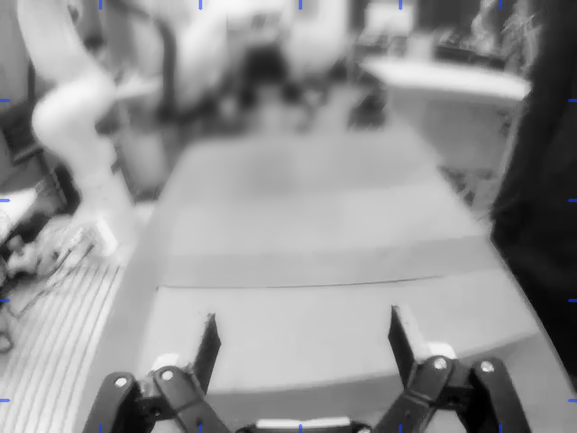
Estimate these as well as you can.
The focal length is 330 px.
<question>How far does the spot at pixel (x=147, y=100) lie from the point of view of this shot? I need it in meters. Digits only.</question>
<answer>1.96</answer>
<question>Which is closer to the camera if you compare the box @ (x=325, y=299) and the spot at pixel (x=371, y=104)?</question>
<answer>box @ (x=325, y=299)</answer>
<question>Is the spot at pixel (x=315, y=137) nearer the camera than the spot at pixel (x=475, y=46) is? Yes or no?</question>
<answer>Yes.</answer>
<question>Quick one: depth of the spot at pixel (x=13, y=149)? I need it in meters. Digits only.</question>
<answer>1.52</answer>
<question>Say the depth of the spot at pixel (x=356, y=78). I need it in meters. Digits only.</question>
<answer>3.86</answer>
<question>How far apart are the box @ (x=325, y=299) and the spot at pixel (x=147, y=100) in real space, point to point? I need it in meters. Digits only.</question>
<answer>2.15</answer>
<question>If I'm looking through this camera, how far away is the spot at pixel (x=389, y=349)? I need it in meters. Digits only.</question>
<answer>0.23</answer>
